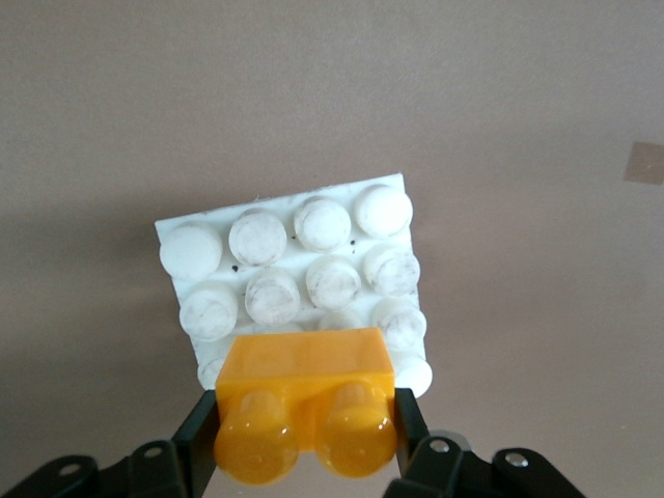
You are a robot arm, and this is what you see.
Q: The spot at pixel x=551, y=409 to the yellow block seen at x=303, y=410, how far?
A: It comes to 214 millimetres.
Q: Depth to the yellow block seen at x=303, y=410, please.
A: Depth: 137 millimetres.
Q: Looking at this photo, is the spot at pixel x=551, y=409 or the spot at pixel x=337, y=471 farther from where the picture was taken?
A: Probably the spot at pixel x=551, y=409.
Q: Which is at a greater distance from the camera, the spot at pixel x=491, y=353 or the spot at pixel x=142, y=254?
A: It's the spot at pixel x=491, y=353.
Q: Give me the depth of the spot at pixel x=99, y=324.
A: 202 millimetres, roughly.
Q: Would you say the spot at pixel x=317, y=87 sits under 400 millimetres away from the camera? (Y/N)
A: Y
